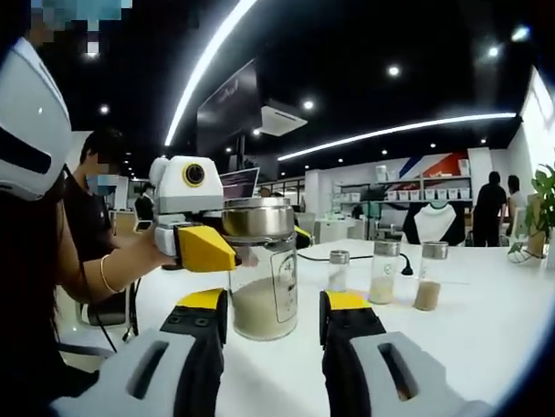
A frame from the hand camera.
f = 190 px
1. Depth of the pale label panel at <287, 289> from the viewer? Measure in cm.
10.2
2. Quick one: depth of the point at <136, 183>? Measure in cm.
487.3
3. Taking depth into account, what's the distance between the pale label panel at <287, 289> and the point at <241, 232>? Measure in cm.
4.1
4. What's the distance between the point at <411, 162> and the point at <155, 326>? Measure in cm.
576.3
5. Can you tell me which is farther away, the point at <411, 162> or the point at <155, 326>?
point at <411, 162>
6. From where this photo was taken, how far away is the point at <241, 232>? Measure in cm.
9.9
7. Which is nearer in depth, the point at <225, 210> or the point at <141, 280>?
point at <225, 210>
